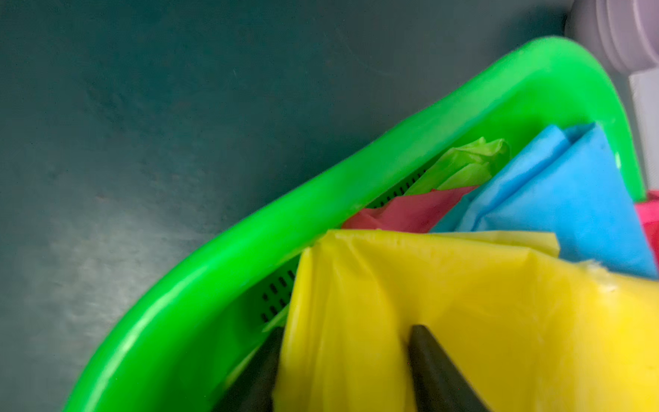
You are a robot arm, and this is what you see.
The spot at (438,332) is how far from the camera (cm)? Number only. 9.4
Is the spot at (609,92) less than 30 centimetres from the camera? Yep
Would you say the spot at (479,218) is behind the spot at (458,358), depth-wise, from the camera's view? Yep
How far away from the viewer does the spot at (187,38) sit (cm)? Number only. 15.2
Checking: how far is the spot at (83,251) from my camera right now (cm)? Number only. 13.8
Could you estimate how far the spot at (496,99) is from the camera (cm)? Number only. 10.4
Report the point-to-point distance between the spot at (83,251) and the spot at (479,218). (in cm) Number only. 21.2
